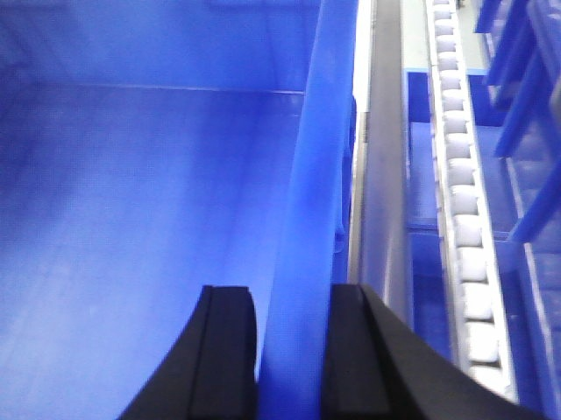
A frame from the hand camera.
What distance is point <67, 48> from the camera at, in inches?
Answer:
13.9 in
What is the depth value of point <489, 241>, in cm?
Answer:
40.6 cm
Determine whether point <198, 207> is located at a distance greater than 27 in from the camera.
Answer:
No
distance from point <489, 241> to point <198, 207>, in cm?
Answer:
27.2 cm
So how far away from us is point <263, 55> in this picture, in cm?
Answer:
32.6 cm
